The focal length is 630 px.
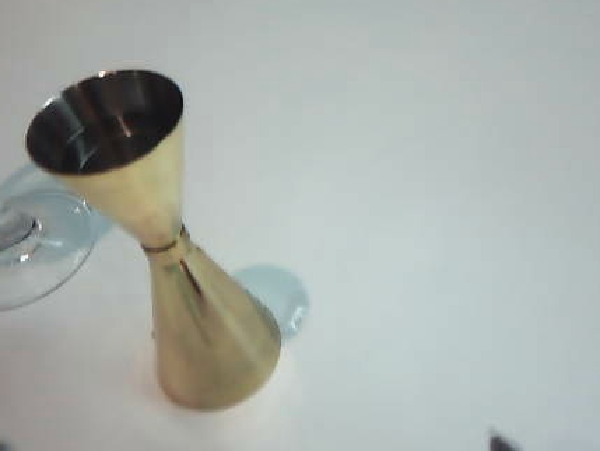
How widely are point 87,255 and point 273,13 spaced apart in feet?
0.726

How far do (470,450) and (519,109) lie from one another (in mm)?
185

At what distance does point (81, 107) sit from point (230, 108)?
0.192 m

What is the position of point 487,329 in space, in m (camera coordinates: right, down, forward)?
(0.073, 0.041, 0.250)

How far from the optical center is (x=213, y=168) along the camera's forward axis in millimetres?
339

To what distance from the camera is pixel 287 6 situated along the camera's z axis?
43.9 centimetres

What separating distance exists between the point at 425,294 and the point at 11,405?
17.4 cm

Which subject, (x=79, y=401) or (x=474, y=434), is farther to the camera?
(x=79, y=401)

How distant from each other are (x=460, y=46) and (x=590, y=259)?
0.167 metres

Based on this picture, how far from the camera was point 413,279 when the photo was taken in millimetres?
271

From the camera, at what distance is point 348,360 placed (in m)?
0.251

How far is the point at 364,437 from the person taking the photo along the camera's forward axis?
0.230 m

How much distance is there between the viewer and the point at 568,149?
307 millimetres

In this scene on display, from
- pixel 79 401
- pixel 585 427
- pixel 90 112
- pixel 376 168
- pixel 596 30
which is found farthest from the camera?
pixel 596 30

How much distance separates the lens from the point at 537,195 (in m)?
0.291

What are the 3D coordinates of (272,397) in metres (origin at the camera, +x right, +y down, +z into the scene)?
(-0.011, 0.065, 0.246)

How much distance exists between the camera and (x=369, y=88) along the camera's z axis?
36.4cm

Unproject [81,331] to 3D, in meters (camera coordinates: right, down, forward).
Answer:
(-0.095, 0.046, 0.282)

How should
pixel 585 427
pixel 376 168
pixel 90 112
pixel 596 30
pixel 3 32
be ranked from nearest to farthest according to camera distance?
1. pixel 90 112
2. pixel 585 427
3. pixel 376 168
4. pixel 596 30
5. pixel 3 32

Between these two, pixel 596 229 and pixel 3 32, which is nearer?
pixel 596 229

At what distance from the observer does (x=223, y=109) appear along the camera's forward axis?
14.68 inches

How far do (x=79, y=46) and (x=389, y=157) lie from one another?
9.95 inches

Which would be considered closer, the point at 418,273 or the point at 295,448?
the point at 295,448
